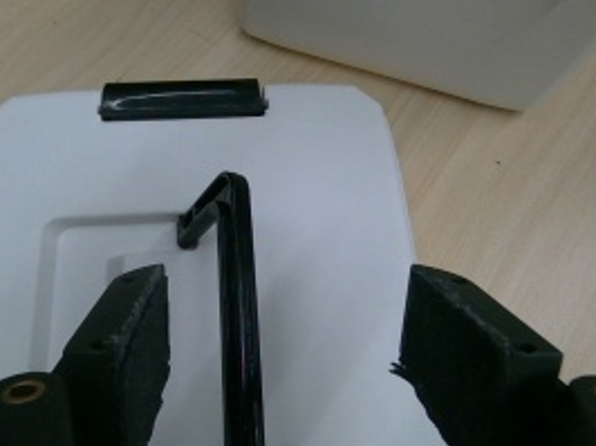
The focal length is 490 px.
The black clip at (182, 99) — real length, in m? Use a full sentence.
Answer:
The estimate for the length of the black clip at (182, 99) is 0.067 m.
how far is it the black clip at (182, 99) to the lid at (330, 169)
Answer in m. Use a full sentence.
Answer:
The segment joining the black clip at (182, 99) and the lid at (330, 169) has a length of 0.068 m.
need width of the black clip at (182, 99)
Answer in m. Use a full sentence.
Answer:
The estimated width of the black clip at (182, 99) is 0.015 m.
